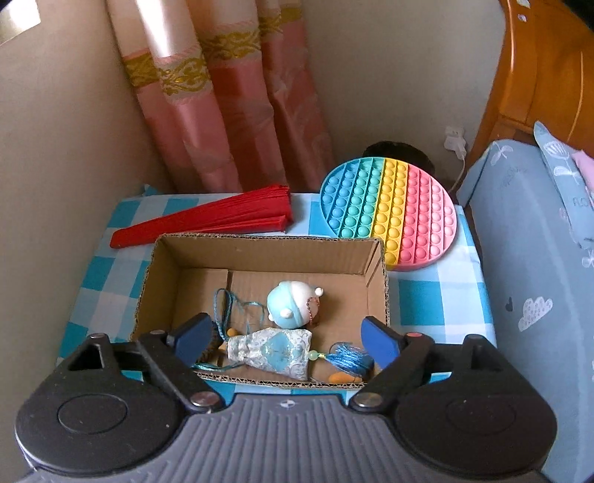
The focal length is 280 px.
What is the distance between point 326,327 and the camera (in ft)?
0.89

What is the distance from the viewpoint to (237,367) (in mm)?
249

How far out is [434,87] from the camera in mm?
734

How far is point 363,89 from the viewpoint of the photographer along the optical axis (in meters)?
0.80

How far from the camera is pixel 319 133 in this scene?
0.88 metres

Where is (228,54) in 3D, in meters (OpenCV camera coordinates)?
(-0.095, -0.314, 0.341)

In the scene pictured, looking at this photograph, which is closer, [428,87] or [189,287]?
[189,287]

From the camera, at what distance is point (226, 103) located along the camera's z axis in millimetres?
418

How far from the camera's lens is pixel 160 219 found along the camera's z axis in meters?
0.36

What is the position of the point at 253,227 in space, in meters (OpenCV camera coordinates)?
(-0.044, -0.034, 0.335)

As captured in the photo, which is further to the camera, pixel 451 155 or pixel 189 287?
pixel 451 155

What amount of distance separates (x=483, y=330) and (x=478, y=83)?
3.009ft

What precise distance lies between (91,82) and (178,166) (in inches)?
10.44

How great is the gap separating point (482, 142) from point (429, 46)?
14.60 inches

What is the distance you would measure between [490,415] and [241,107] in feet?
1.65

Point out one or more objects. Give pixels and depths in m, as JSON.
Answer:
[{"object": "red fan", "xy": [219, 219], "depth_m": 0.345}, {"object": "rainbow pop-it disc", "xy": [390, 212], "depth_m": 0.335}, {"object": "round pale blue plush toy", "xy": [293, 305], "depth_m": 0.242}, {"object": "embroidered blue sachet", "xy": [271, 351], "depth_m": 0.238}, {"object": "cardboard box", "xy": [260, 249], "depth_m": 0.271}]

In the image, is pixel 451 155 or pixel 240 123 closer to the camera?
pixel 240 123

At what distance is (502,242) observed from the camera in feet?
2.05
